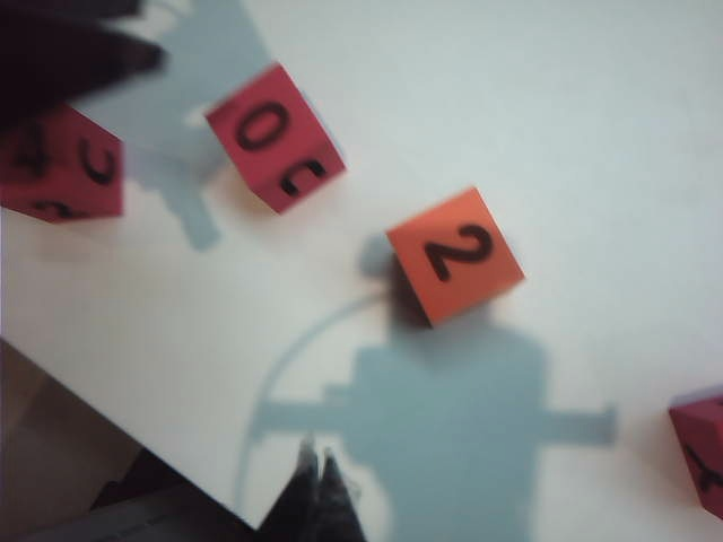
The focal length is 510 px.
If a tape measure were stretched from the pink-red block seen at [696, 420] to the orange block seen at [458, 262], which way would it unroll in the image, left or right?
[A] right [B] left
-> [B]
For someone facing the camera, would it be right to tell them the pink-red block seen at [696, 420] is on their left compared to the orange block seen at [458, 262]?
[A] no [B] yes
-> [B]
